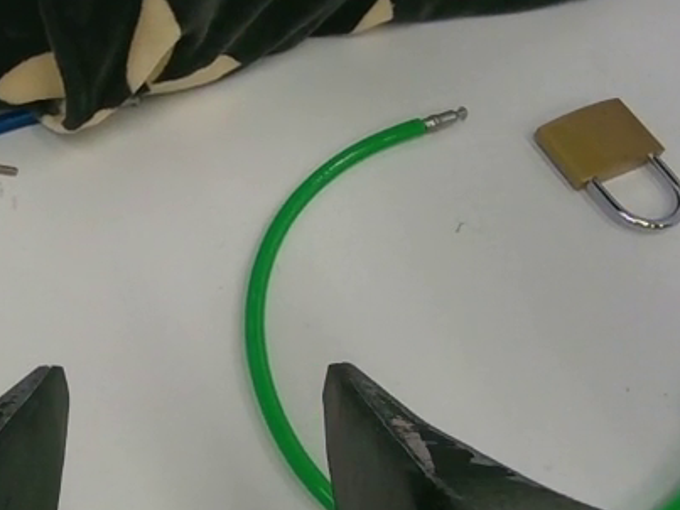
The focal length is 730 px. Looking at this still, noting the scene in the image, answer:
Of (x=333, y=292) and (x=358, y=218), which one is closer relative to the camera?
(x=333, y=292)

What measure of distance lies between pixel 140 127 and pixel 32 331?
0.171 meters

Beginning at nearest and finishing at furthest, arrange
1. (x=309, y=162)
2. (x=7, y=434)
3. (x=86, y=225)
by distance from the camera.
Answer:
(x=7, y=434) → (x=86, y=225) → (x=309, y=162)

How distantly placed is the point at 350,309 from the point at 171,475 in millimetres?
147

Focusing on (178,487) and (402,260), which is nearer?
(178,487)

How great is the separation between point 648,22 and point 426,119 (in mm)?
210

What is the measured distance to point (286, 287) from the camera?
45.7 centimetres

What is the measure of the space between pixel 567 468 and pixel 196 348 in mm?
217

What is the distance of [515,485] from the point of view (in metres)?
0.092

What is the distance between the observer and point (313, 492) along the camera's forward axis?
38.7 centimetres

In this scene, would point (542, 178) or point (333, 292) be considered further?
point (542, 178)

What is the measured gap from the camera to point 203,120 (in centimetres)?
51.9

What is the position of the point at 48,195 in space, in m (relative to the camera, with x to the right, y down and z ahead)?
(-0.198, -0.042, 0.473)

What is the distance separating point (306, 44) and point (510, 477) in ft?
1.675

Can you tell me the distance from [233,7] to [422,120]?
0.494 feet

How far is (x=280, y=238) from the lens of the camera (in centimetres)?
46.9

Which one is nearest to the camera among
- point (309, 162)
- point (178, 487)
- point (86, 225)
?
point (178, 487)

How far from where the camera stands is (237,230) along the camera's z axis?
475 millimetres

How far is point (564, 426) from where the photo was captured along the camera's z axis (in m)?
0.433

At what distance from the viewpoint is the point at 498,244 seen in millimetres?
492

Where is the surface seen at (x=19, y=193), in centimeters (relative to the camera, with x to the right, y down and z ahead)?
(-21.9, -4.3, 47.1)

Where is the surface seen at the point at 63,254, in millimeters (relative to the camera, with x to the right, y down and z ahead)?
(-179, -1, 450)

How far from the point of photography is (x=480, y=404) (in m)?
0.433
